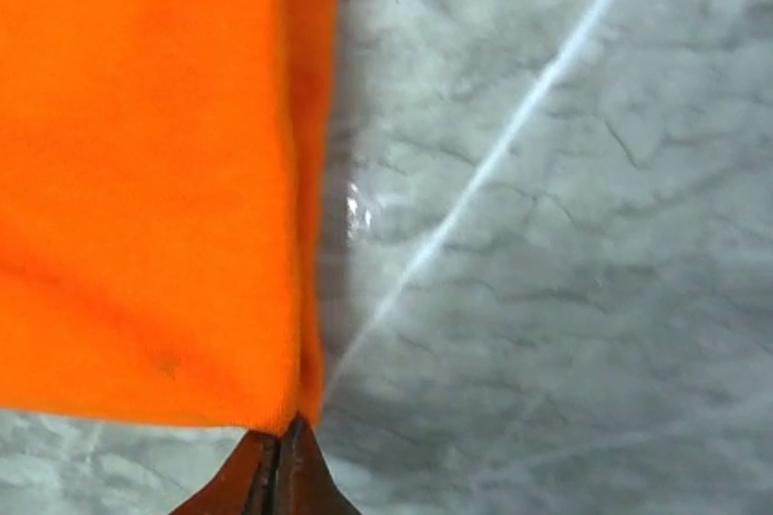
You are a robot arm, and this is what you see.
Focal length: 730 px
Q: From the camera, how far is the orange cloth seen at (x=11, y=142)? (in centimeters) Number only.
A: 13.3
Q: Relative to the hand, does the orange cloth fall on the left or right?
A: left
